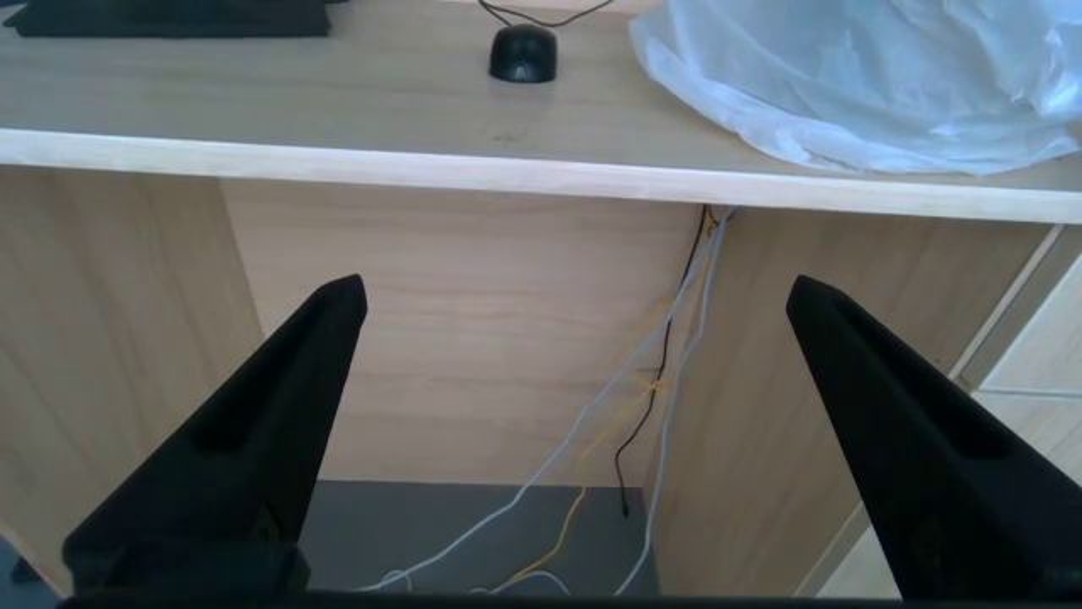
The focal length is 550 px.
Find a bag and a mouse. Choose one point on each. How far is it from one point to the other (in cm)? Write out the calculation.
Bag: pixel (885, 85), depth ~ 27.2 cm
Mouse: pixel (524, 43), depth ~ 40.1 cm
Gap across the image ~ 20.3 cm
Depth gap = 40.1 - 27.2 = 12.9 cm
Total distance = sqrt(gap across the image**2 + depth gap**2) = sqrt(20.3**2 + 12.9**2) = 24.1 cm
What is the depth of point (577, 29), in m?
0.523
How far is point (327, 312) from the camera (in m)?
0.111
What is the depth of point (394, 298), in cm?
92.6
